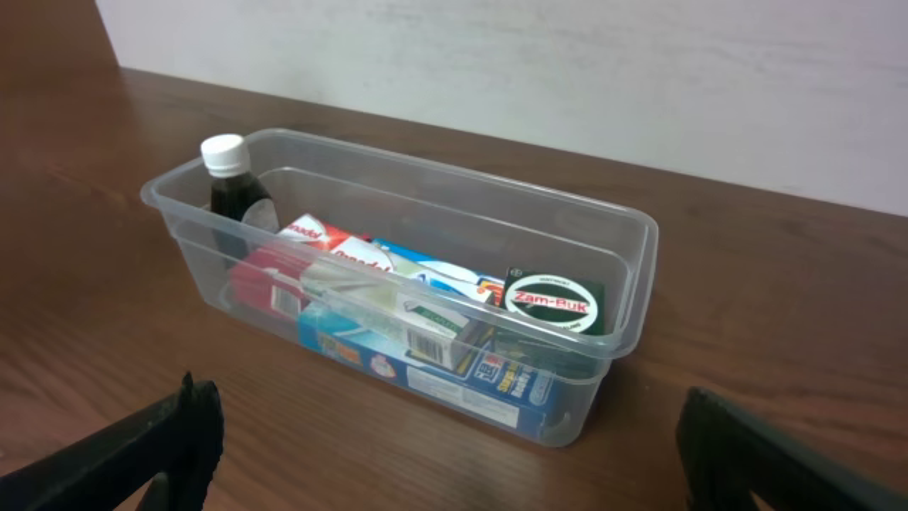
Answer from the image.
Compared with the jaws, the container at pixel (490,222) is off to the right.
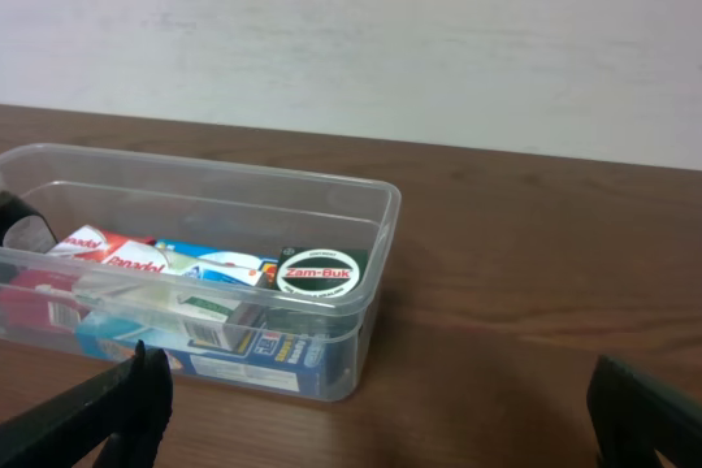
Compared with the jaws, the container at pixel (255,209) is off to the left.
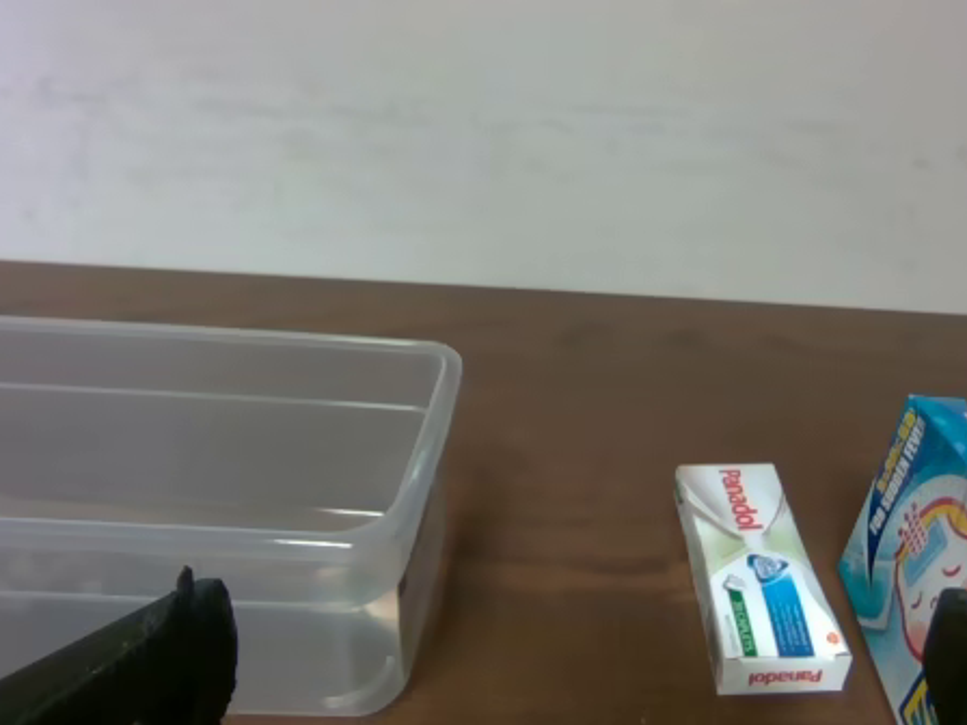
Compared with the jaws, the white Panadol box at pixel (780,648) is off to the right.
